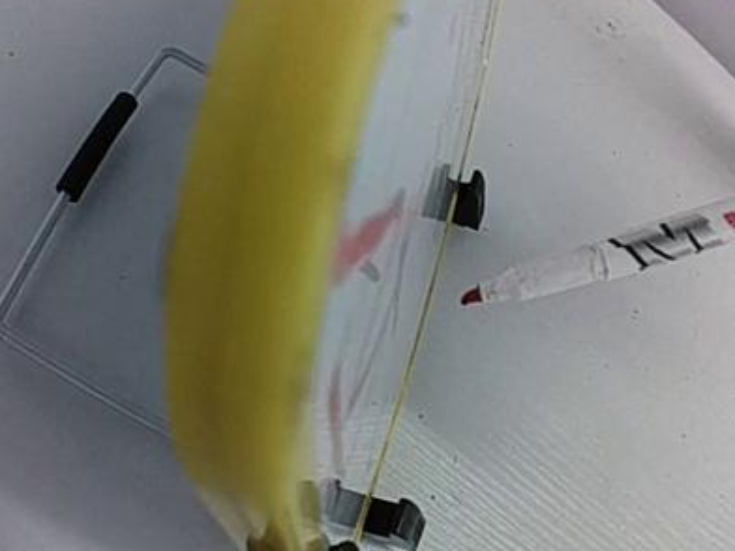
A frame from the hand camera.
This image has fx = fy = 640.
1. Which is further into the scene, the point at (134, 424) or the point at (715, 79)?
point at (715, 79)
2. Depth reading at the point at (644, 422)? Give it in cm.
31
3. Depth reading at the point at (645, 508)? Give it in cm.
29
